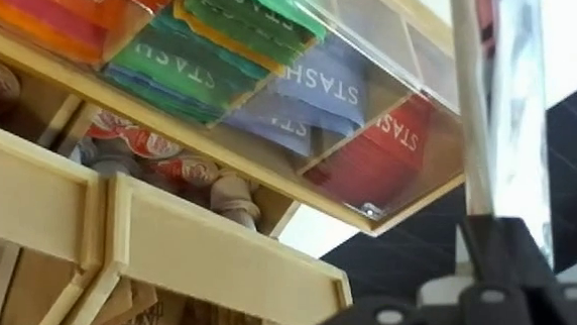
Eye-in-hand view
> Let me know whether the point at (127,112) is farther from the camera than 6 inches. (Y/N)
Y
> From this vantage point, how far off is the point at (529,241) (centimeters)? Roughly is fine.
The point at (529,241) sits about 15 centimeters away.
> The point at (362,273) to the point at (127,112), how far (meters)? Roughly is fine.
Straight line: 2.28 meters.
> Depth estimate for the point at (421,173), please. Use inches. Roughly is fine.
Somewhere near 18 inches.
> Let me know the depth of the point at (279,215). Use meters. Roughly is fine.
That's 0.51 meters.
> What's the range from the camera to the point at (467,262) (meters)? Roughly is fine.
The camera is 0.15 meters from the point at (467,262).
